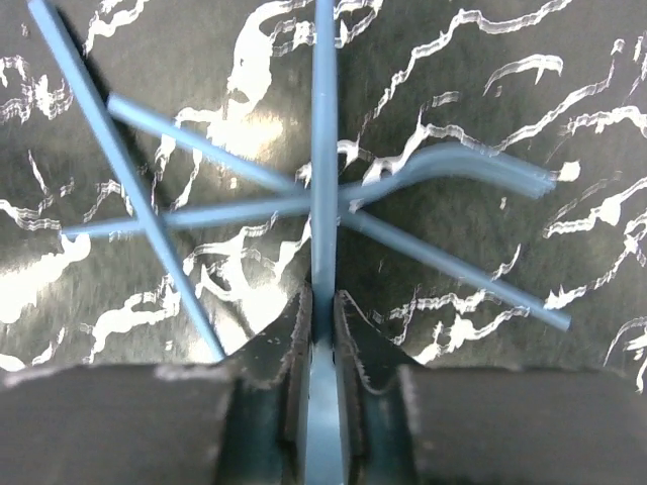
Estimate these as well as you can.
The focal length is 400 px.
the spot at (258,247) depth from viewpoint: 15.2cm.
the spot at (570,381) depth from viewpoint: 3.3cm.
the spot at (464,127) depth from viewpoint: 14.2cm.
